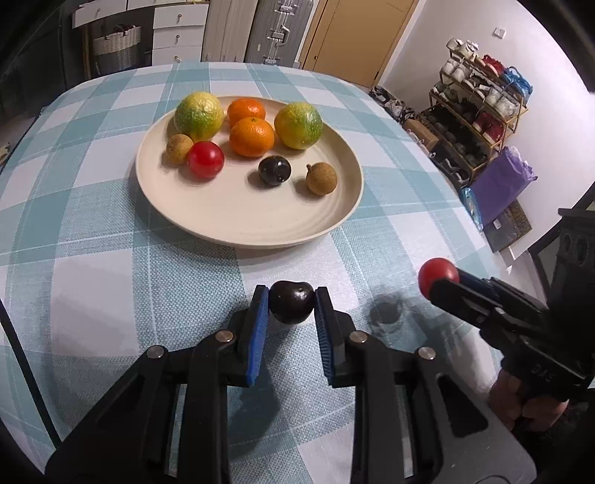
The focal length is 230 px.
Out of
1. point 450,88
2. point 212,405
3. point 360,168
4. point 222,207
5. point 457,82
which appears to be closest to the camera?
point 212,405

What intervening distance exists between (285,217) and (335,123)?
229 millimetres

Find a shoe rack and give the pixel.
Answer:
(480, 112)

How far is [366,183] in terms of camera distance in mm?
265

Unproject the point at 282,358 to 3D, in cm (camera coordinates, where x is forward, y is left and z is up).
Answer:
(13.7, 0.6, -8.3)

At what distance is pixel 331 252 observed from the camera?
19.4 cm

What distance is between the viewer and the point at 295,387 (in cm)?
12.7

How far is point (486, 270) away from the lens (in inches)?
10.00

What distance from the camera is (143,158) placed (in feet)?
0.54

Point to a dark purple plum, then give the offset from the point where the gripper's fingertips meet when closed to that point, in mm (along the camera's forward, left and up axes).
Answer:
(291,306), offset (-3, 0, -7)

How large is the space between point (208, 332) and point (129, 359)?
0.06 m

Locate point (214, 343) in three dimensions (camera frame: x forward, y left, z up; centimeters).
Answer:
(7.4, 2.8, -4.0)

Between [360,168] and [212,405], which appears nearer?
[212,405]

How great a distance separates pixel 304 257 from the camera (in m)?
0.18

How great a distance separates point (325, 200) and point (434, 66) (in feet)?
8.48

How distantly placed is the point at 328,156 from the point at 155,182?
0.618 feet

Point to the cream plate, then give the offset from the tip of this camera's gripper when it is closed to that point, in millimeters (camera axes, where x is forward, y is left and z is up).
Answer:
[238,220], offset (51, 43, 46)

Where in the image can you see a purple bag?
(500,182)

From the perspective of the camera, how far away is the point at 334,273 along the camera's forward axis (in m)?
0.18

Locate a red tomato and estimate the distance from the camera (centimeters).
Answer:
(205,159), 17.7 centimeters

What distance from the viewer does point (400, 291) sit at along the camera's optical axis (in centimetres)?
19.2

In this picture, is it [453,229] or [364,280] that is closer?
[364,280]
